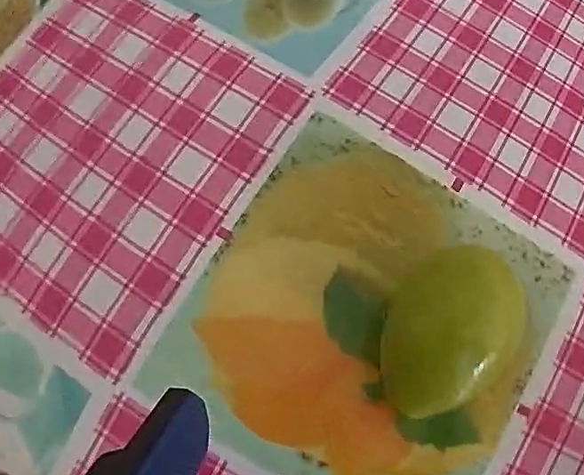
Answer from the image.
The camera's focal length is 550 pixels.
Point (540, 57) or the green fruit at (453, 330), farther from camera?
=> point (540, 57)
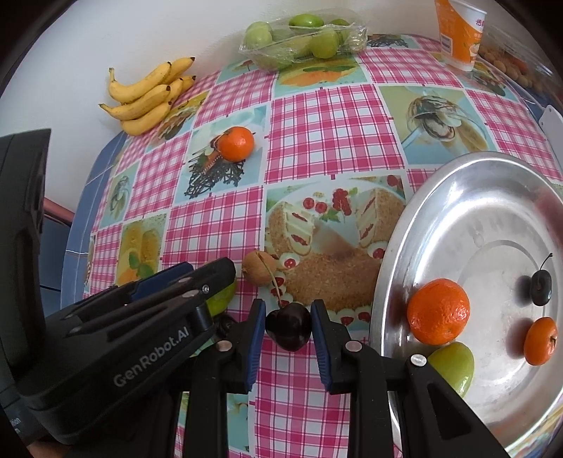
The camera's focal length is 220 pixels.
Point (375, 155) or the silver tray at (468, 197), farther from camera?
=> point (375, 155)
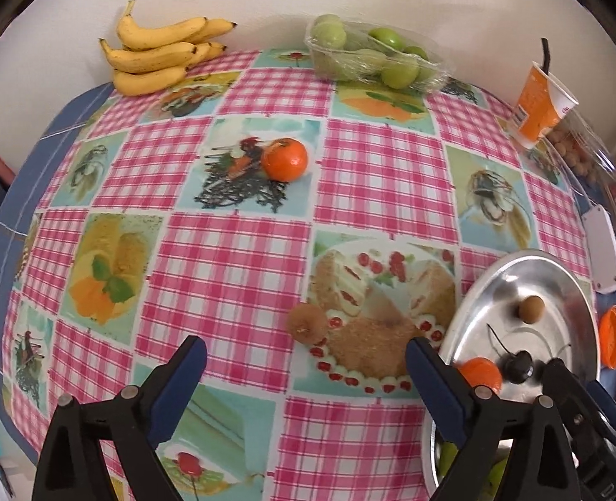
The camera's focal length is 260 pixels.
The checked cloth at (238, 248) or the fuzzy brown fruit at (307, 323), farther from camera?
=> the checked cloth
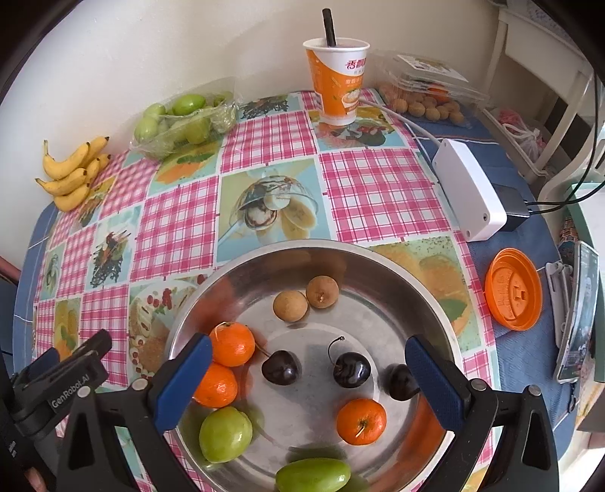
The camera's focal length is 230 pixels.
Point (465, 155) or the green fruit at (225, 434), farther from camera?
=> point (465, 155)
